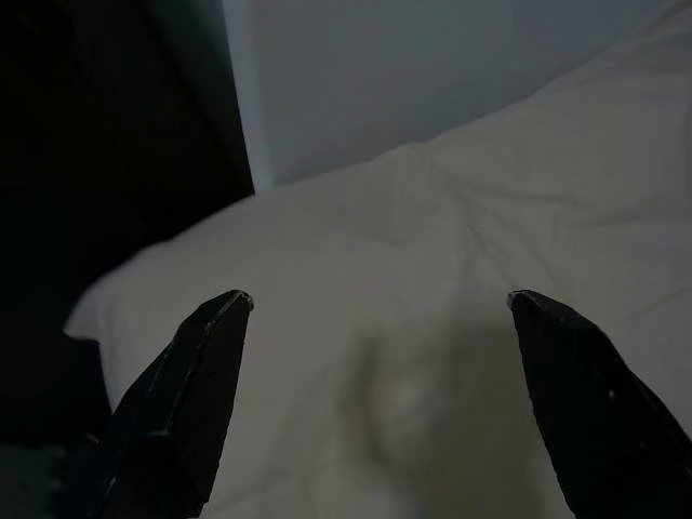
Please compare the surface at <300, 201> and the surface at <388, 409> and say which is nearer to the camera.
surface at <388, 409>
Now find how far the surface at <271, 147> is from the surface at <553, 315>. (in cm) Number only.
29.2
The surface at <553, 315> and the surface at <271, 147>: which is further from the camera?
surface at <271, 147>
